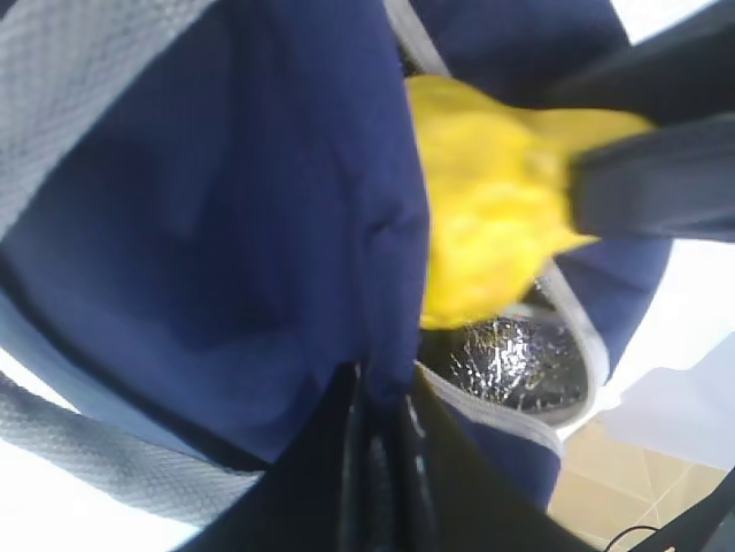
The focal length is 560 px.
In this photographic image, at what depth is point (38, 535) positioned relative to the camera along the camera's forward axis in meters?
0.232

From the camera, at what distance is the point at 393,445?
0.321ft

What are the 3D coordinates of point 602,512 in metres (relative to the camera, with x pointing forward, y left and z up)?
(1.620, -0.667, -0.723)

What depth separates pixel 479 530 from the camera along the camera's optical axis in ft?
0.210

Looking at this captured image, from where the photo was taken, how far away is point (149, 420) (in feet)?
0.488

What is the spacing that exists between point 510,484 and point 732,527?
633mm

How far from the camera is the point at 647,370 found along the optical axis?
1.541 feet

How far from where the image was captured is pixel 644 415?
1.374 meters

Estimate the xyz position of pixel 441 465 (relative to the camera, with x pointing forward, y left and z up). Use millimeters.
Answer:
(80, -10, -29)

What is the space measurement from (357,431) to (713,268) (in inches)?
21.36

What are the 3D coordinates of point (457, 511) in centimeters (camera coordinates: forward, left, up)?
(6.9, -1.1, -3.1)

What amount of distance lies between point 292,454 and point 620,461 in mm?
1820

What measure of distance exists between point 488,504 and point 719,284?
0.562 m

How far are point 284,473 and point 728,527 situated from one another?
25.48 inches

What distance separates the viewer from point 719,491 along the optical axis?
22.53 inches

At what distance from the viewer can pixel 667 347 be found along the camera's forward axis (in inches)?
19.18

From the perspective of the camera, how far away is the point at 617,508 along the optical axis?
1632mm
